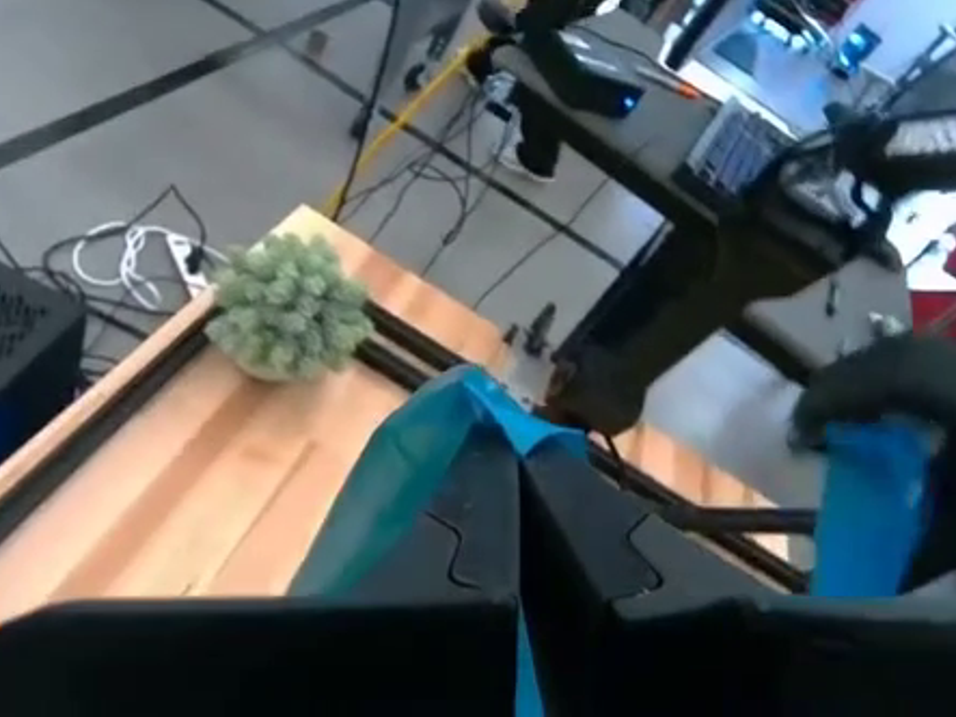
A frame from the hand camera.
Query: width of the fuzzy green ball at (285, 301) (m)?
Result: 0.147 metres
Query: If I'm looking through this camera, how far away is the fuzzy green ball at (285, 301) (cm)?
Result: 61.8 centimetres
